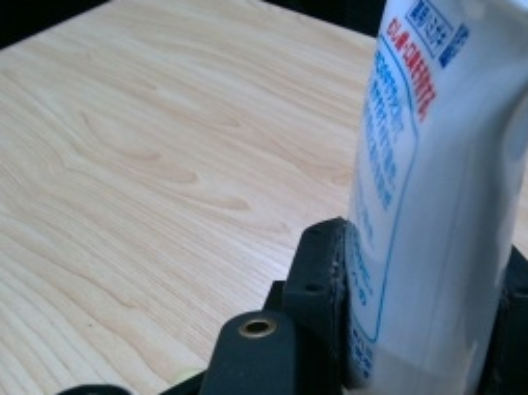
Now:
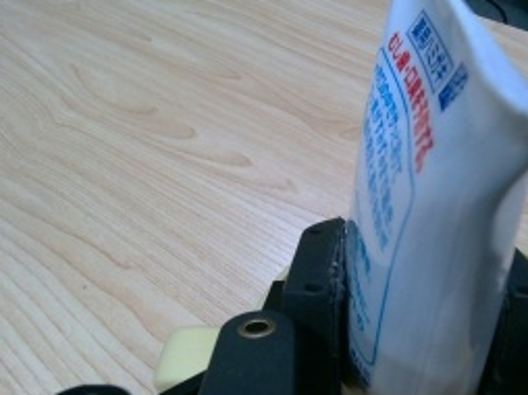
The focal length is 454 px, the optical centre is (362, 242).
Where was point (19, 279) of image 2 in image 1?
[28, 318]
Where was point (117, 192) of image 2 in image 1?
[122, 234]
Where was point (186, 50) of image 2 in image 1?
[188, 99]
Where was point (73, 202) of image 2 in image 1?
[81, 244]
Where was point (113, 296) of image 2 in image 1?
[117, 334]
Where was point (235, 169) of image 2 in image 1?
[234, 213]
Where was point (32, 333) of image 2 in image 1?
[39, 370]
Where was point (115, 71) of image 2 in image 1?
[122, 118]
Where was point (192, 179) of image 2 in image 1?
[193, 222]
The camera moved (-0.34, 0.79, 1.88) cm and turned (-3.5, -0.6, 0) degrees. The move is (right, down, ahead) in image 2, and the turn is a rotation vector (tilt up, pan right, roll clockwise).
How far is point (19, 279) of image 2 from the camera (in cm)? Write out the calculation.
In image 1: (28, 318)
Lens distortion: small
Corrected for the turn = (28, 318) rotated by (3.5, 0.6, 0) degrees = (38, 289)
Disparity in x = 38 - 19 = 19 px
Pixels from centre = 38 - 362 = -324 px
Depth = (focal length · move right - pixels from centre · move ahead) / disparity = (454 · (-0.34) - (-324) · 1.88) / 19 = (-154.36 - (-609.12)) / 19 = 454.76 / 19 = 23.9 cm
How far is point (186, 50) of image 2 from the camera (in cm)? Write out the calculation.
In image 1: (188, 99)
Lens distortion: small
Corrected for the turn = (188, 99) rotated by (3.5, 0.6, 0) degrees = (190, 69)
Disparity in y = 69 - 50 = 19 px
Pixels from centre = 69 - 242 = -173 px
Depth = (focal length · move down - pixels from centre · move ahead) / disparity = (454 · 0.79 - (-173) · 1.88) / 19 = (358.66 - (-325.24)) / 19 = 683.9 / 19 = 36.0 cm
